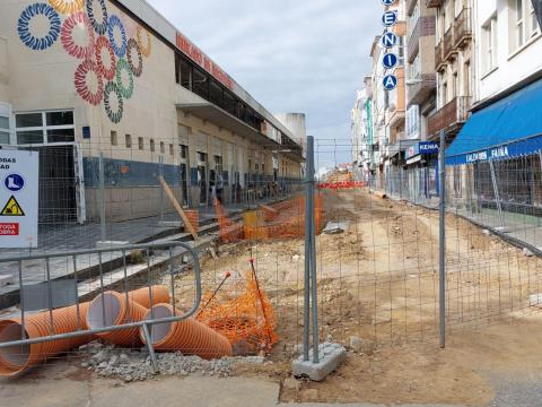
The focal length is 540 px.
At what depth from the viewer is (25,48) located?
15946 mm

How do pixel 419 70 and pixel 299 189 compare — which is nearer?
pixel 299 189

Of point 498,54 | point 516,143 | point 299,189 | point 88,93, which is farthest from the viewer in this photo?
point 498,54

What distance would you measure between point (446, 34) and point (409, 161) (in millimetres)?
13023

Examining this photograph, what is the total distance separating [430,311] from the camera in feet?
24.0

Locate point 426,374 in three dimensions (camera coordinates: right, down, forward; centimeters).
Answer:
(135, 148, 473)

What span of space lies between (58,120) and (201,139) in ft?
41.2

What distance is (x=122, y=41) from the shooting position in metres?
19.1

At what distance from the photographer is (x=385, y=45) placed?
34.2 meters

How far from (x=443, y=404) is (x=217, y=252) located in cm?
1048

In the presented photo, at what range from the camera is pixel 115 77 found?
18.5m

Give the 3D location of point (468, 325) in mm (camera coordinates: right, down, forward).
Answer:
(2307, 1423, 6395)

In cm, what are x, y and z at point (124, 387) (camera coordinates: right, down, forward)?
(-122, 153, 445)

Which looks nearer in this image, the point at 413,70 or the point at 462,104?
the point at 462,104

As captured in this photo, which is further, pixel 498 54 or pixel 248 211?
pixel 498 54

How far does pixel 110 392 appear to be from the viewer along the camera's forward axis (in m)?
4.35

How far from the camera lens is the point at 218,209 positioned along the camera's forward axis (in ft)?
52.8

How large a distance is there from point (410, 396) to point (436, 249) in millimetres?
8978

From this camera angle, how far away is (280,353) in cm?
572

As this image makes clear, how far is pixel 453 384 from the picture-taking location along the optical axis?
176 inches

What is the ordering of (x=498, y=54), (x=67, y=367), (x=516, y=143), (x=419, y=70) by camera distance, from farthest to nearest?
(x=419, y=70) → (x=498, y=54) → (x=516, y=143) → (x=67, y=367)

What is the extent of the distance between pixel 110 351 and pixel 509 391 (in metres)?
3.57

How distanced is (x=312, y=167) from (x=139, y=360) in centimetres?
242
